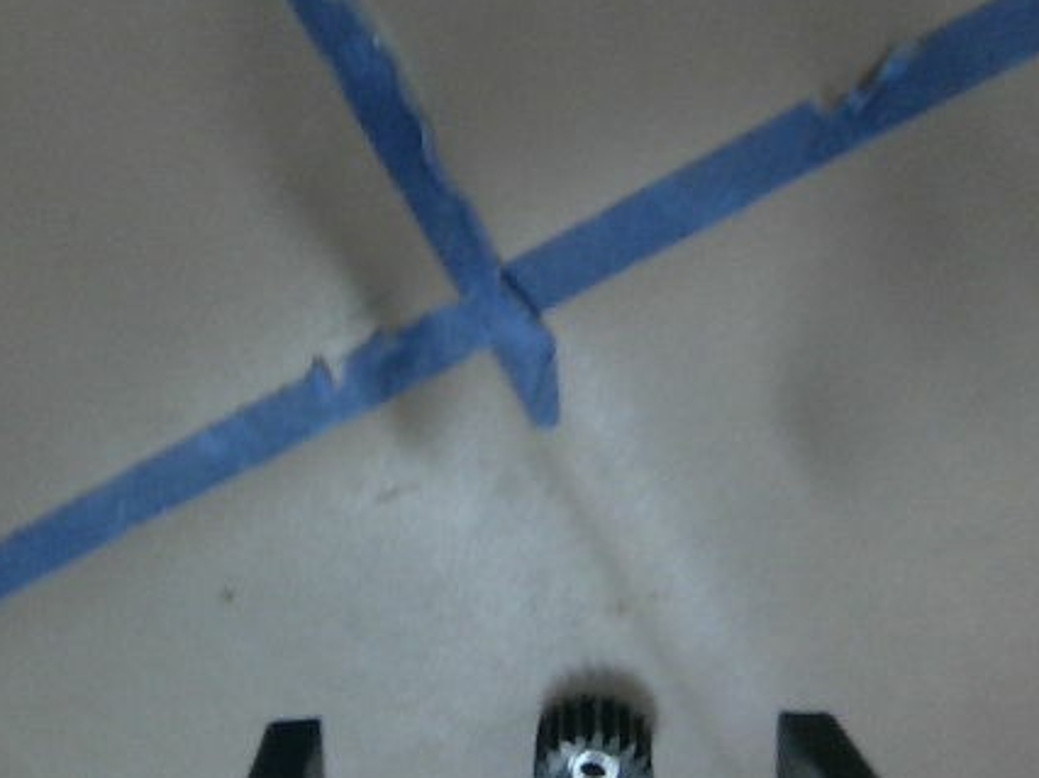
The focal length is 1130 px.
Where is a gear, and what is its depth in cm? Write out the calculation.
Position in the image: (591, 742)
Edge pixels: (535, 762), (649, 762)
Apparent size = 649 − 535 = 114 px
Actual size ≈ 2.1 cm
Distance = focal length × actual size ÷ apparent size = 1130 × 2.1 ÷ 114 = 20.8 cm
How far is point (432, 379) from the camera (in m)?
0.183
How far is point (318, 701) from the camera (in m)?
0.209
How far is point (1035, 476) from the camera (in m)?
0.182
